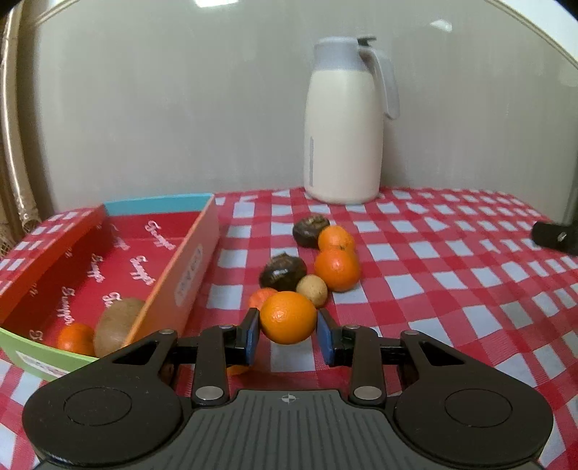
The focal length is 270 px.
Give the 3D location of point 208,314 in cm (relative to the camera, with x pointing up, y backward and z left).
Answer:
(-5.4, -21.6, 6.8)

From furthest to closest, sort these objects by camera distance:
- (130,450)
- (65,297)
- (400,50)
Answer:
(400,50), (65,297), (130,450)

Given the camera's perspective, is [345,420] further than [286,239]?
No

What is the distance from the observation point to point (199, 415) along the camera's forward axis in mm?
51

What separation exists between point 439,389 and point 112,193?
0.647 metres

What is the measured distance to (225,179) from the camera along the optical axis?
20.33 inches

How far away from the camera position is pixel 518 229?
1.119 ft

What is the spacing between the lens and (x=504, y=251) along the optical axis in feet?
0.937

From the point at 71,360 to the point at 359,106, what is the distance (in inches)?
16.26

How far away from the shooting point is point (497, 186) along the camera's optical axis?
55.0 cm

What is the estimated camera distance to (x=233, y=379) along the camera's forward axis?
0.526 feet

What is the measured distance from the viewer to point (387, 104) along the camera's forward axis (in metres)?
0.297

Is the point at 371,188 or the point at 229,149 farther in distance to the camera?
the point at 229,149

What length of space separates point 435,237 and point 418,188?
0.219 metres

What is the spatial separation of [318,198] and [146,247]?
26.6 centimetres

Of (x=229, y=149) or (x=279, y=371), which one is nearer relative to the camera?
(x=279, y=371)

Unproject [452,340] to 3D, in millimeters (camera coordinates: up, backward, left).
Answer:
(-72, -178, -130)

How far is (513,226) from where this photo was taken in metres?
0.353

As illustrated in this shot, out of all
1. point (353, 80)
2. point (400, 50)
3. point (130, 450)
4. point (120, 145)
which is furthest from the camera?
point (120, 145)

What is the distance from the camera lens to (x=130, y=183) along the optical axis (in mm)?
498

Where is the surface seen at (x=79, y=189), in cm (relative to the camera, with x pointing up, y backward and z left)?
(14.3, -48.5, 49.7)

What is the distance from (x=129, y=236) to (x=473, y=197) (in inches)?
24.81

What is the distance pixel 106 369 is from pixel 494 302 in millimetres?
299
